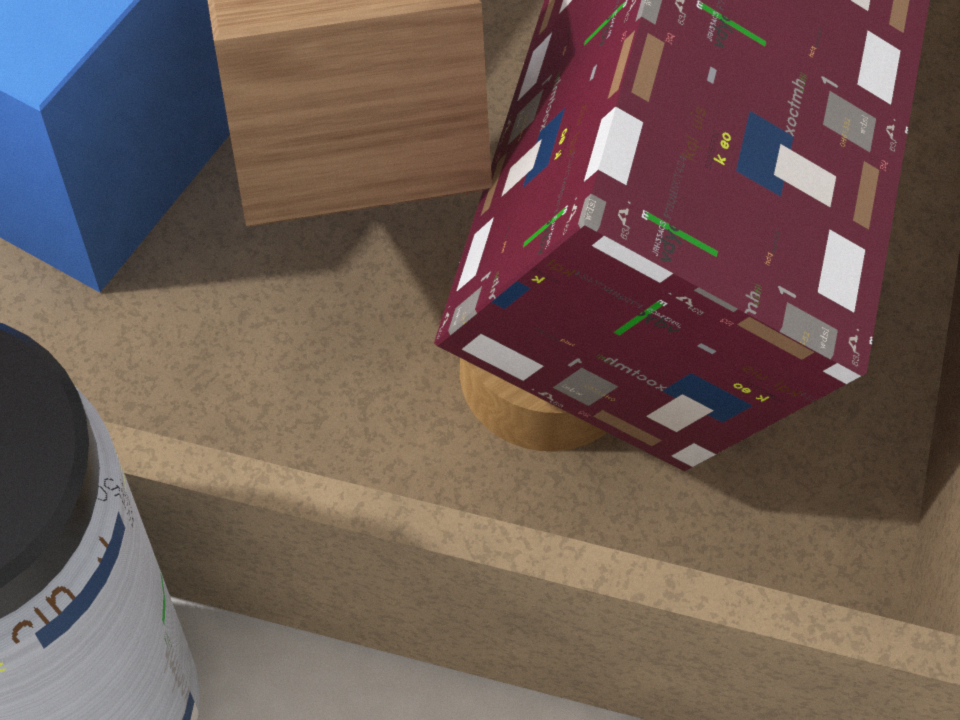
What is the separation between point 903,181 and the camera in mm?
508

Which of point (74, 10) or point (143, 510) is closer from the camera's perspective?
point (143, 510)

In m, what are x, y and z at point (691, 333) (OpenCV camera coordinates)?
(0.047, -0.006, 0.381)

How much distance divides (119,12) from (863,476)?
0.227m

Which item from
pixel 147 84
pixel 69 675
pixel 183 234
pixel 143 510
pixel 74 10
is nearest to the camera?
pixel 69 675

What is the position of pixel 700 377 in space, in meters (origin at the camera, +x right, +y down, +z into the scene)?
(0.051, 0.004, 0.396)

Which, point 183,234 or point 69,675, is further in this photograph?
point 183,234

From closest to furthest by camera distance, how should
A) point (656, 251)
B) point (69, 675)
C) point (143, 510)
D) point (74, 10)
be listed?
point (69, 675) < point (656, 251) < point (143, 510) < point (74, 10)

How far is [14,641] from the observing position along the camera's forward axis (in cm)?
30.2

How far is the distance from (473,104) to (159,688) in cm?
15.5

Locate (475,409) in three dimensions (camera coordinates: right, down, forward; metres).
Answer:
(-0.001, 0.013, 0.464)

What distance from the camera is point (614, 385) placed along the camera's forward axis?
409 mm

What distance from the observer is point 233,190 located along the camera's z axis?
1.642ft

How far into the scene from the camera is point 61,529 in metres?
0.293

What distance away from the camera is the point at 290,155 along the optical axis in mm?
415

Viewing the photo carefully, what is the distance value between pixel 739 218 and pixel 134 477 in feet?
0.474

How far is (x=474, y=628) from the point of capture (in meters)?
0.406

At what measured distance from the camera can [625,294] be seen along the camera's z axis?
0.375 metres

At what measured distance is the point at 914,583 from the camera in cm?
44.0

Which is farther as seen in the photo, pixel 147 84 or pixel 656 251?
pixel 147 84

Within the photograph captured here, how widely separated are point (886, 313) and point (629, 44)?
0.143 m

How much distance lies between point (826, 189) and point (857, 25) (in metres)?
0.051

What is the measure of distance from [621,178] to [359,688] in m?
0.152
